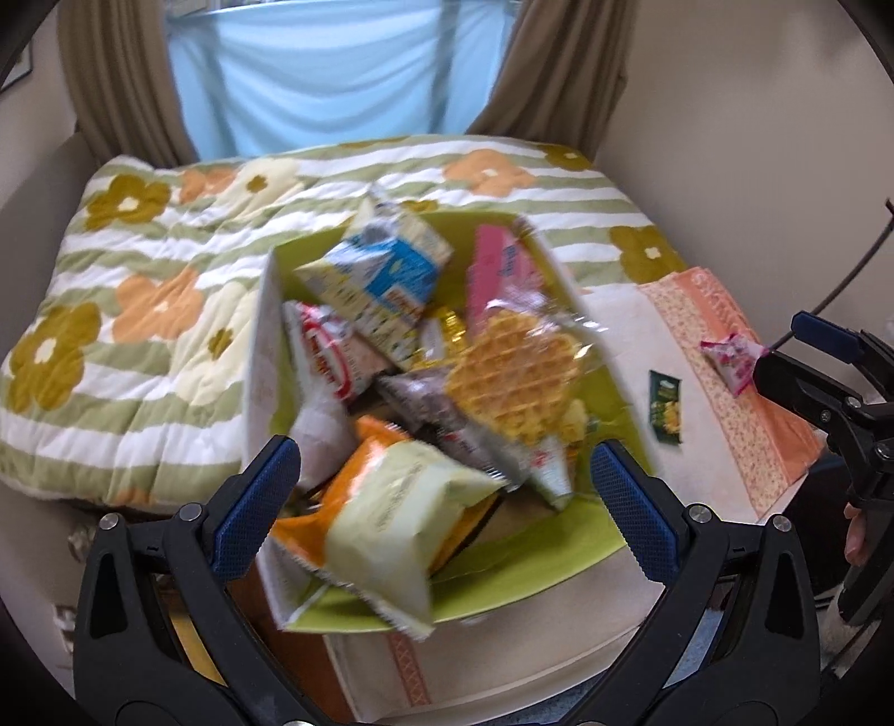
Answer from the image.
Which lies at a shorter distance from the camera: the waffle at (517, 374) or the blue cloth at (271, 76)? The waffle.
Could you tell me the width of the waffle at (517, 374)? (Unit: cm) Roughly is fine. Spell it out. Seven centimetres.
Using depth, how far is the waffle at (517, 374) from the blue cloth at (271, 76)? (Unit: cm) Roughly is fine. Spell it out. One hundred forty-one centimetres.
